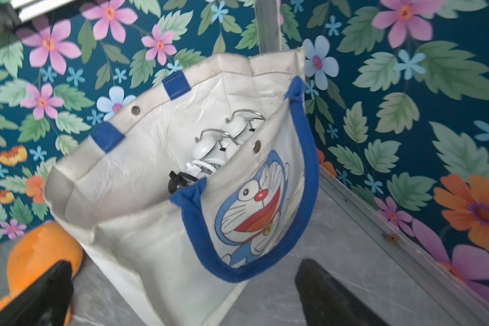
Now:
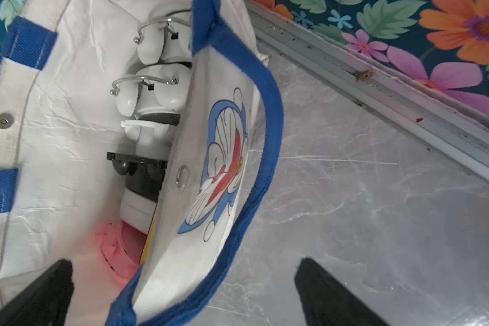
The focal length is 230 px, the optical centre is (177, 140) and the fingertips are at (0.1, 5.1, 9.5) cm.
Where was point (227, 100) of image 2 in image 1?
[281, 159]
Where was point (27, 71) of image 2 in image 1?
[164, 95]
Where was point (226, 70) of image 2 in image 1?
[286, 141]
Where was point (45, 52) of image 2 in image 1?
[179, 93]
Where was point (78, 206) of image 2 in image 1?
[135, 188]
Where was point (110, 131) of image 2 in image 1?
[176, 164]
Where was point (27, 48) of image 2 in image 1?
[174, 85]
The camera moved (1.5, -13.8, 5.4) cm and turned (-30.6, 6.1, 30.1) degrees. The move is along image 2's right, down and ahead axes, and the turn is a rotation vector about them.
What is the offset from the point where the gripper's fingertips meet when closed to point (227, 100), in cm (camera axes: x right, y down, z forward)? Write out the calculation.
Match in image 1: (281, 159)
Lens distortion: small
Corrected for the turn = (281, 159) rotated by (30.6, -6.1, -30.1) degrees = (228, -23)
Parallax in y = -23 − 100 = -123 px
Pixels from centre = -23 − 140 = -163 px
Depth = (focal length × move down − pixels from centre × move ahead) ÷ parallax = (230 × (-13.8) − (-163) × 5.4) ÷ (-123) = (-3174 − (-880.2)) ÷ (-123) = -2293.8 ÷ (-123) = 18.6 cm
Right of the camera = (x − centre x) × depth ÷ focal length = (227 − 177) × 18.6 ÷ 230 = 4.0 cm
Down from the camera = (y − centre y) × depth ÷ focal length = (100 − 140) × 18.6 ÷ 230 = -3.2 cm
From the fingertips = (right, down, depth) − fingertips = (4.0, -3.2, 18.6) − (0.1, 5.1, 9.5) = (3.9, -8.3, 9.1) cm
Between the fingers? no
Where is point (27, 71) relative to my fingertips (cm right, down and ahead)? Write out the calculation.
Match in image 1: (164, 95)
Lens distortion: small
Corrected for the turn = (164, 95) rotated by (30.6, -6.1, -30.1) degrees = (66, -33)
Parallax in y = -33 − 71 = -104 px
Pixels from centre = -33 − 140 = -173 px
Depth = (focal length × move down − pixels from centre × move ahead) ÷ parallax = (230 × (-13.8) − (-173) × 5.4) ÷ (-104) = (-3174 − (-934.2)) ÷ (-104) = -2239.8 ÷ (-104) = 21.5 cm
Right of the camera ≈ -14.2 cm
Down from the camera ≈ -6.1 cm
From the fingertips = (right, down, depth) − fingertips = (-14.2, -6.1, 21.5) − (0.1, 5.1, 9.5) = (-14.3, -11.2, 12.0) cm
Between the fingers? no
